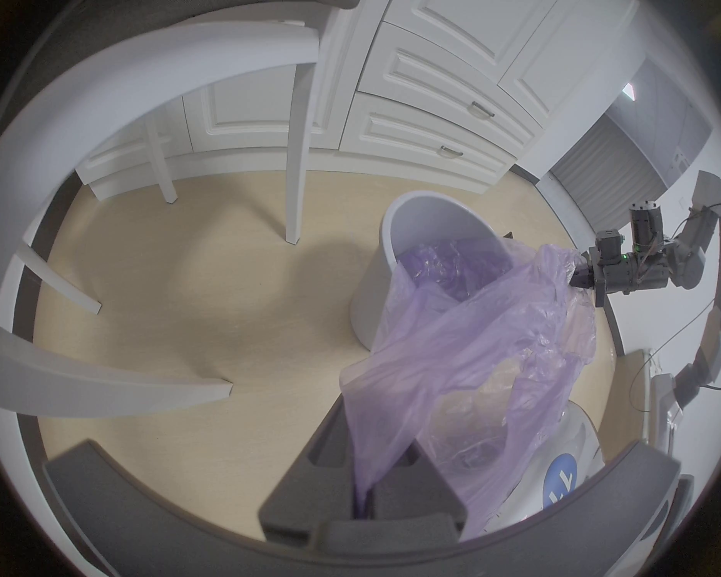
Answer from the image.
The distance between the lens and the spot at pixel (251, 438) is 0.257 m.
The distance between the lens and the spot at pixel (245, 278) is 0.368 m.
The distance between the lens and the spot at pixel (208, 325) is 0.310 m.
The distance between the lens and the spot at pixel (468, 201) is 0.797 m.
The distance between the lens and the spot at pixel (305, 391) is 0.318 m.
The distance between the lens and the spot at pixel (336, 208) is 0.521 m.
